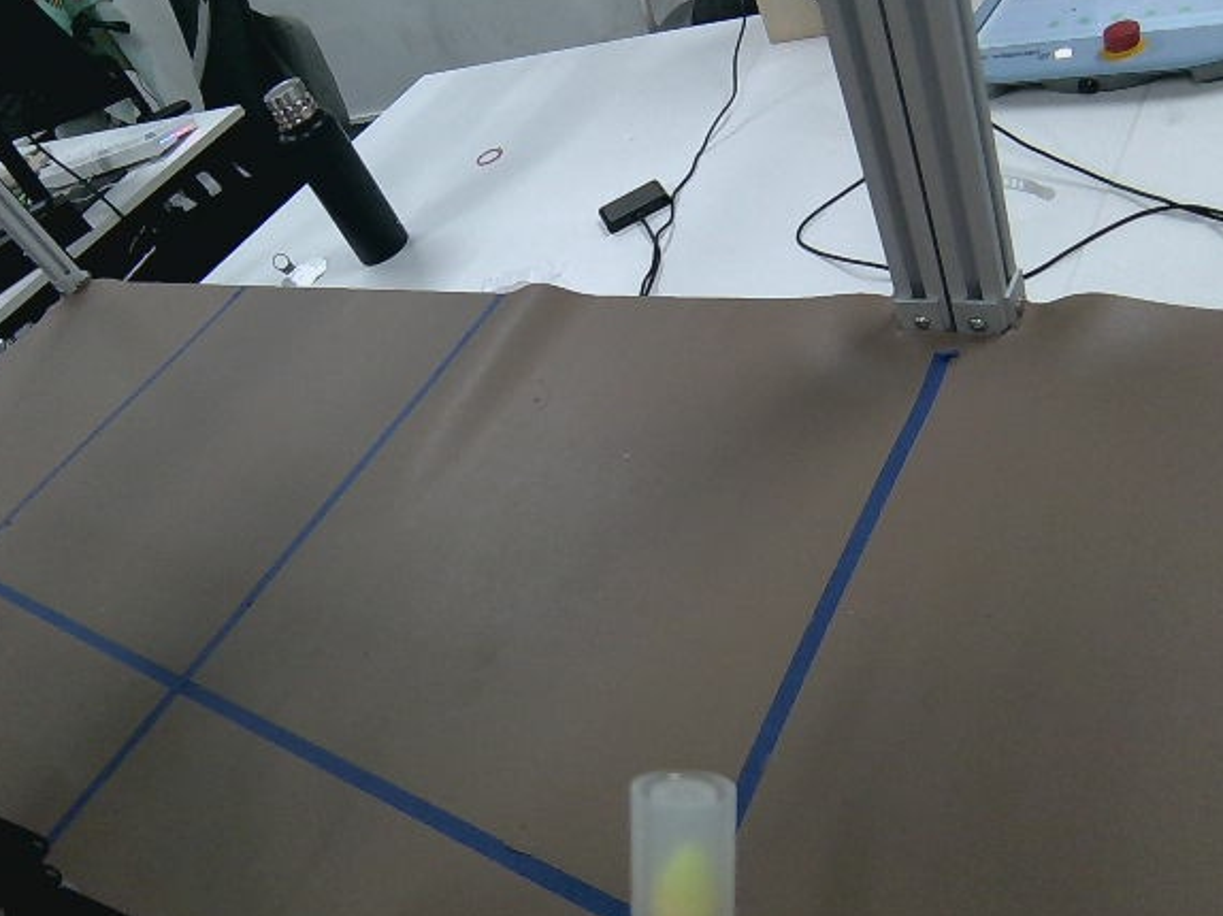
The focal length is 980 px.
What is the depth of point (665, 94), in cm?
125.2
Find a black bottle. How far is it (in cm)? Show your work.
Pixel: (312, 135)
Edge pixels: (311, 187), (356, 155)
Apparent span = √((356 - 311)² + (187 - 155)²) = 55 px
Real span ≈ 6.6 cm
Distance = focal length · real span / apparent span = 980 · 6.6 / 55 = 117.6 cm
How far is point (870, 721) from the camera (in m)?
0.438
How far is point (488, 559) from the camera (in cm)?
61.7
